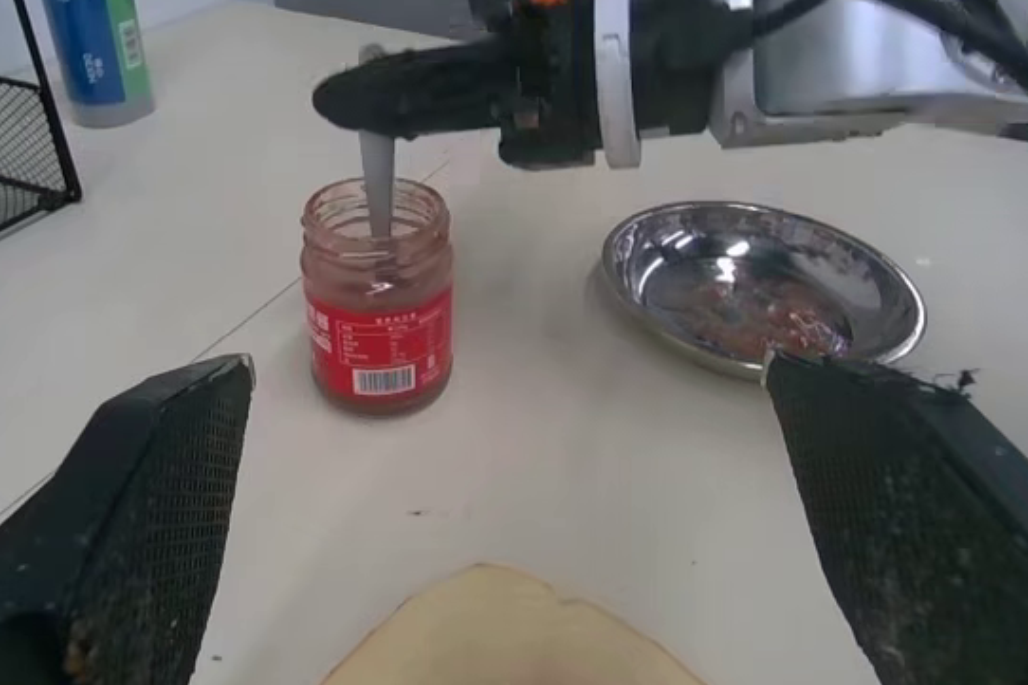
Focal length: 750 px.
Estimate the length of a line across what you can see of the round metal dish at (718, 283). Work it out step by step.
Real size ≈ 13.8 cm
Edge pixels: (601, 254), (923, 335)
Apparent size = √((923 - 601)² + (335 - 254)²) = 332 px
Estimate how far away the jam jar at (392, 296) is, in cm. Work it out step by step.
Real size ≈ 5.5 cm
Edge pixels: (306, 296), (452, 296)
Apparent size = 452 - 306 = 146 px
Distance from the camera = focal length · real size / apparent size = 750 · 5.5 / 146 = 28.3 cm
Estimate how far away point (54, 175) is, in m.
0.453
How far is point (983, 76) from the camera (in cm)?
19.5
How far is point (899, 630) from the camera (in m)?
0.072
